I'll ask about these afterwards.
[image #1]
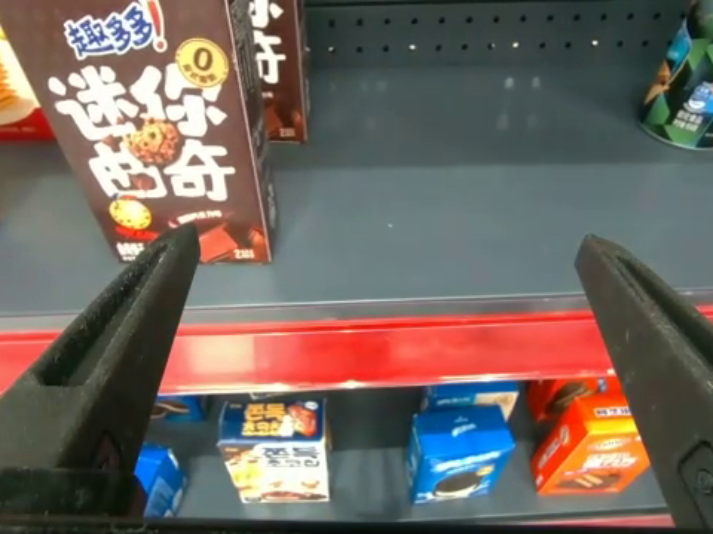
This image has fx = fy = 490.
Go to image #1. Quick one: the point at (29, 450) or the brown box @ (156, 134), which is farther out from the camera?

The brown box @ (156, 134).

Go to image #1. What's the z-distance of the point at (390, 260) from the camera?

276 mm.

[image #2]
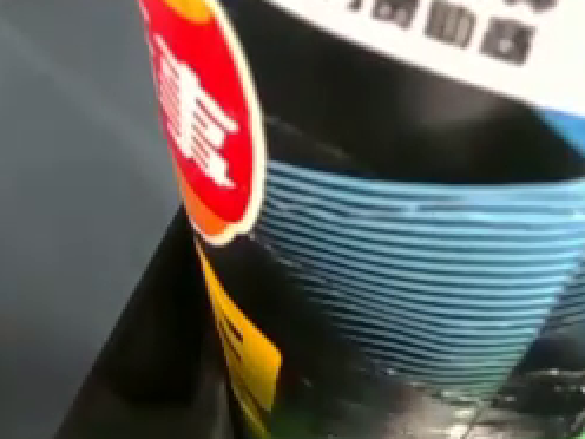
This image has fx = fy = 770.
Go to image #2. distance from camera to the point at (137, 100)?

317 mm.

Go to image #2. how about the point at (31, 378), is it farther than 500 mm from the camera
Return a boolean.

False

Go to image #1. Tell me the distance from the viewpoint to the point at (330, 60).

444 mm.

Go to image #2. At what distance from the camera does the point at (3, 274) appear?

269 mm.

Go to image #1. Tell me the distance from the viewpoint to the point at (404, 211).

307 mm.

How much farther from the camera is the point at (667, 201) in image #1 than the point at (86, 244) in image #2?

46 mm.

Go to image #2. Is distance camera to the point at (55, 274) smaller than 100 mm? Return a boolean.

False

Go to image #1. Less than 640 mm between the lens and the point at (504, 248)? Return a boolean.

True

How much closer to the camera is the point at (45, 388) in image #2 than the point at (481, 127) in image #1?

131 mm.

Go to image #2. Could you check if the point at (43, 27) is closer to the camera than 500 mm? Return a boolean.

True

